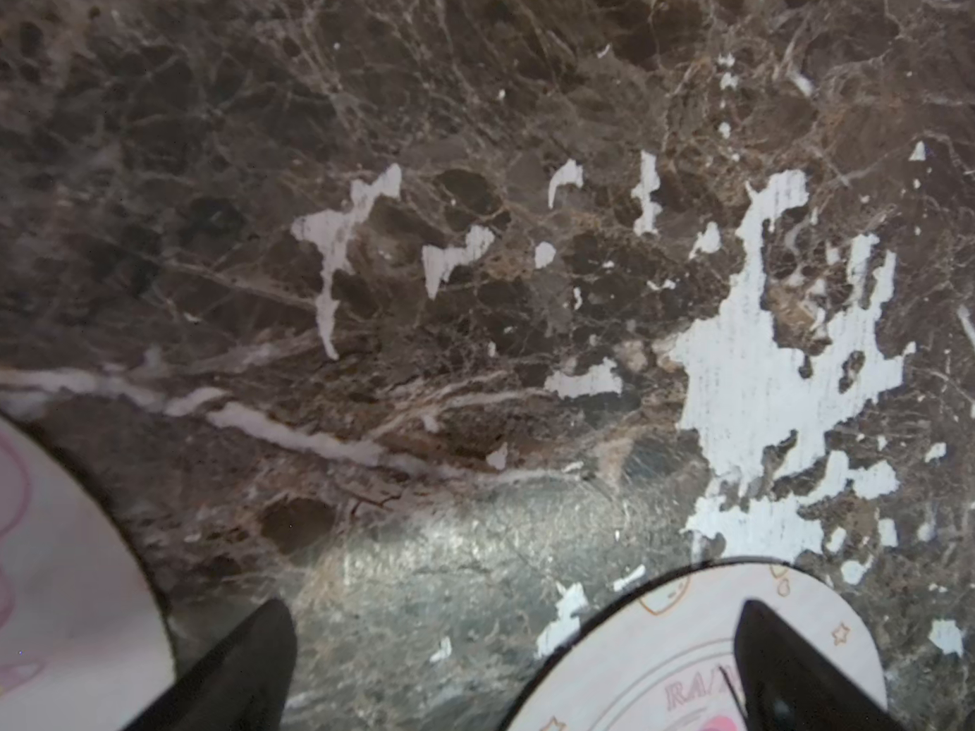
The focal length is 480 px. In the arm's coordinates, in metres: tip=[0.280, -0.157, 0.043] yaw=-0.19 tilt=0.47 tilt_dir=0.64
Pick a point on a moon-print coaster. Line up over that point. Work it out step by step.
Moon-print coaster: at (632, 713)
Going straight down, the gripper lands at: (471, 537)
Offset right in the image ≈ 0.052 m
Offset up in the image ≈ -0.065 m
Image right, in the arm's axes = (cos(yaw), sin(yaw)) = (cos(-0.19), sin(-0.19)) = (0.982, -0.189)
Image up, in the arm's axes = (-sin(yaw), cos(yaw)) = (0.189, 0.982)
Move = offset right * image right + offset up * image up = 0.052 * (0.982, -0.189) + (-0.065) * (0.189, 0.982) = (0.039, -0.074) m
New position = tip + move = (0.280, -0.157) + (0.039, -0.074) = (0.319, -0.231) m
Length of the move = sqrt(0.039^2 + (-0.074)^2) = 0.084 m
Lined up to begin with (within 0.02 m)? 0.084 >= 0.02, so no
